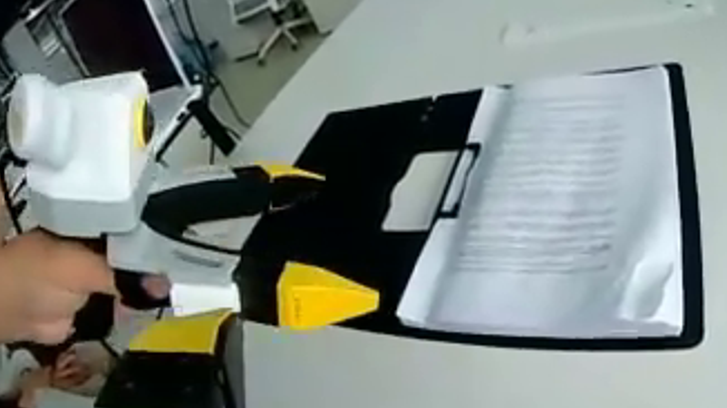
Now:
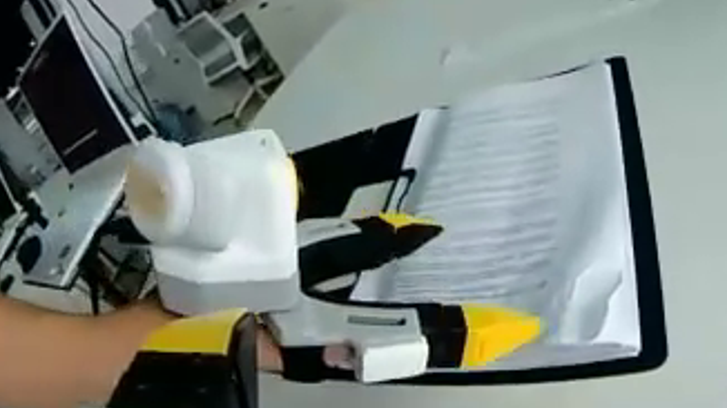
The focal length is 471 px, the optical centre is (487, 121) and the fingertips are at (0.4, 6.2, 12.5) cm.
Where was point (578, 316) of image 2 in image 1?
[636, 297]
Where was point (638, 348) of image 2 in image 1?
[681, 329]
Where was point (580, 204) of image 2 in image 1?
[640, 197]
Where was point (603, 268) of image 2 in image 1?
[659, 258]
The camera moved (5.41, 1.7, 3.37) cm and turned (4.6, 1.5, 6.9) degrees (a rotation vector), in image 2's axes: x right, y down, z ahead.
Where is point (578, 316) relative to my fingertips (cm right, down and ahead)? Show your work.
In image 1: (636, 297)
Lens distortion: too large to triangulate
Estimated depth ~ 24.6 cm
Right of the camera ~ 5.1 cm
Down from the camera ~ 11.0 cm
From the fingertips = (right, down, depth) - fingertips = (5.1, 11.0, 24.6) - (0.4, 6.2, 12.5) = (4.7, 4.8, 12.1) cm
Between the fingers? no
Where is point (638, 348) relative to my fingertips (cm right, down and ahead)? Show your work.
In image 1: (681, 329)
Lens distortion: too large to triangulate
Estimated depth ~ 22.4 cm
Right of the camera ~ 8.2 cm
Down from the camera ~ 12.3 cm
From the fingertips = (right, down, depth) - fingertips = (8.2, 12.3, 22.4) - (0.4, 6.2, 12.5) = (7.8, 6.1, 9.9) cm
Between the fingers? no
